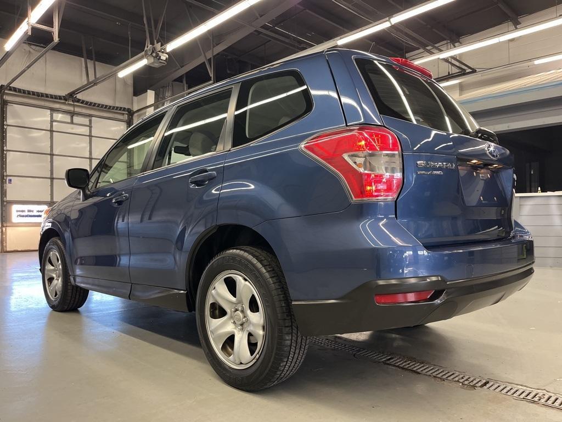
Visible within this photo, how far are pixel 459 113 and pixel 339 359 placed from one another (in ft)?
5.23

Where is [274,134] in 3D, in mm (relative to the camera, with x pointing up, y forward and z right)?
(369, 2025, -33)

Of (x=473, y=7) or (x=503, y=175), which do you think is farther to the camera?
(x=473, y=7)

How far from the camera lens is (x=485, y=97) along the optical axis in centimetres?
955

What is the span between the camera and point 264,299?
191cm

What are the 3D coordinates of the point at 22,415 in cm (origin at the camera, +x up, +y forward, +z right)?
(-90, 185, -114)

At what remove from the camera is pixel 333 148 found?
5.70ft

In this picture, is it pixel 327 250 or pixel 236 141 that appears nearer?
pixel 327 250

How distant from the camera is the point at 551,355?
2.63 meters

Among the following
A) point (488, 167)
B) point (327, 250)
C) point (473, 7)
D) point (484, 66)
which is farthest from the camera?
point (484, 66)

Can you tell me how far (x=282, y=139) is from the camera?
1957 mm

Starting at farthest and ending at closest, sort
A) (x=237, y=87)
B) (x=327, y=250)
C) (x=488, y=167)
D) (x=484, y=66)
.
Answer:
(x=484, y=66) > (x=237, y=87) > (x=488, y=167) > (x=327, y=250)

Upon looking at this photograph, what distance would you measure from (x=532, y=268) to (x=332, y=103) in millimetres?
1455

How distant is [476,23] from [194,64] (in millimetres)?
8608

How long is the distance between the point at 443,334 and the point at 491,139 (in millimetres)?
1525

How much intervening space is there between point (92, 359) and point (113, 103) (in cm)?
1417

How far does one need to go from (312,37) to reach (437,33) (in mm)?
3915

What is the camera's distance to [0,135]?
492 inches

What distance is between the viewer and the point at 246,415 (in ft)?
5.95

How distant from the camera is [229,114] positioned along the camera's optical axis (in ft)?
7.87

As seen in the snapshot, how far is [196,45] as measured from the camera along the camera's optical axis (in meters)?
12.2

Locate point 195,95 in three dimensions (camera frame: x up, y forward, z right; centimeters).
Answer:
(76, 276, -56)
